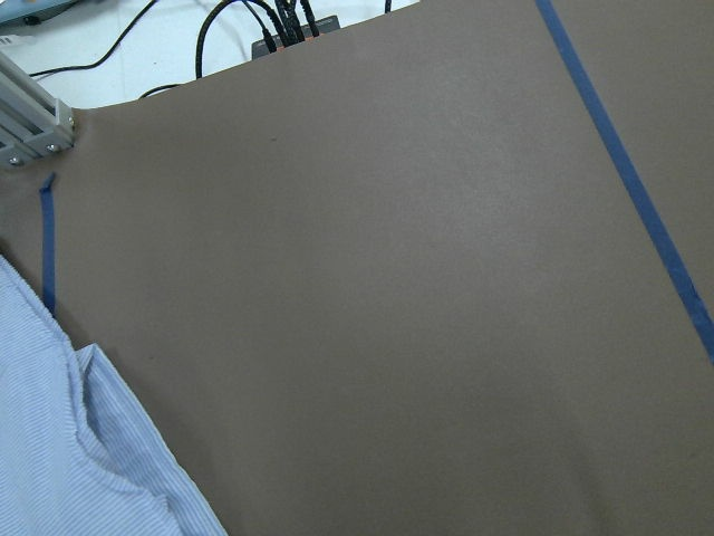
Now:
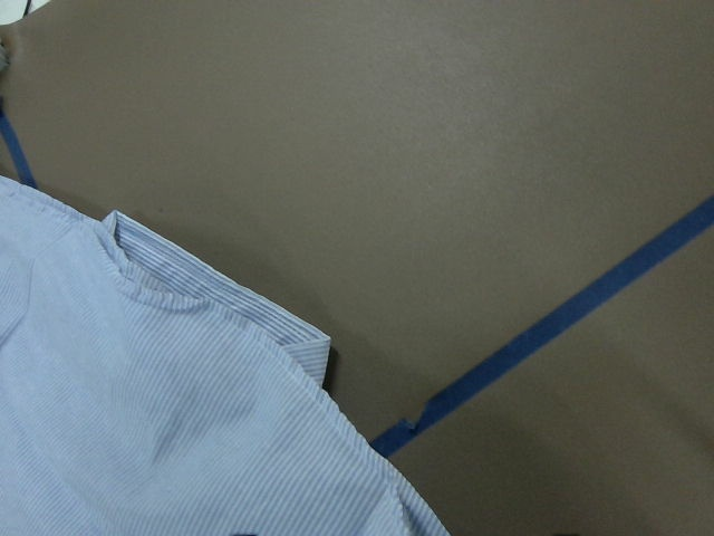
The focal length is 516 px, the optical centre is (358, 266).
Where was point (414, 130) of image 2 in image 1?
[387, 398]
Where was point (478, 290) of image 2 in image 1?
out of view
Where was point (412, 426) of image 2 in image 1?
out of view
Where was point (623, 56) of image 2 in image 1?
[576, 424]
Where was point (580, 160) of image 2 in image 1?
[507, 501]
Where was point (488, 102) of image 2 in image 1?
[455, 406]
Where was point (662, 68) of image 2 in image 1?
[602, 453]
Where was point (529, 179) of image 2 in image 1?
[461, 496]
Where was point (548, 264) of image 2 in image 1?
out of view
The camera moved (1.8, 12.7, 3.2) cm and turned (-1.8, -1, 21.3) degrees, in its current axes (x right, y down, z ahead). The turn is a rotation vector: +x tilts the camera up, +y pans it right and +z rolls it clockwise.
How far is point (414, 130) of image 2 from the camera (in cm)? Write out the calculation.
Same point in image 1: (387, 398)
Lens distortion: small
With the camera's turn undone = (387, 398) rotated by (1.8, 1, -21.3) degrees = (438, 360)
Parallax in y = 360 - 130 = 230 px
Pixels from centre = 360 - 266 = 94 px
Depth = (focal length * move down - pixels from centre * move ahead) / parallax = (516 * 12.7 - 94 * 3.2) / 230 = (6553.2 - 300.8) / 230 = 6252.4 / 230 = 27.2 cm
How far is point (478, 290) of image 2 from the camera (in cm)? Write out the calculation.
Same point in image 1: out of view, so can't triangulate
Estimated depth ~ 24.2 cm
